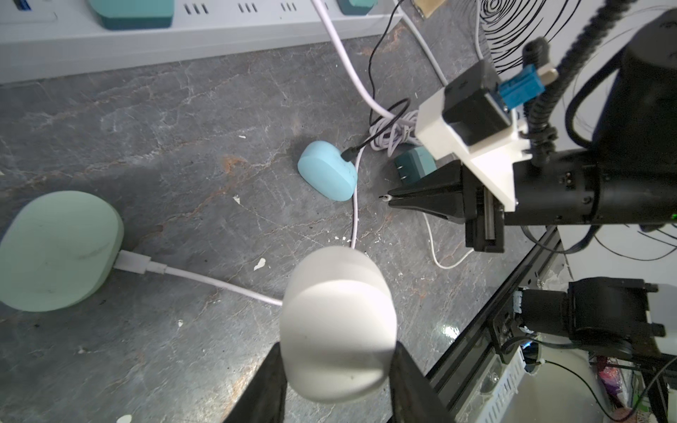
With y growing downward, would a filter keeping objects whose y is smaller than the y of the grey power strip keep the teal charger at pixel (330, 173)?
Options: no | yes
no
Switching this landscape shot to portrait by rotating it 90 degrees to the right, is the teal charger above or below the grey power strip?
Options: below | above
below
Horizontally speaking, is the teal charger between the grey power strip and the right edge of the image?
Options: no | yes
yes
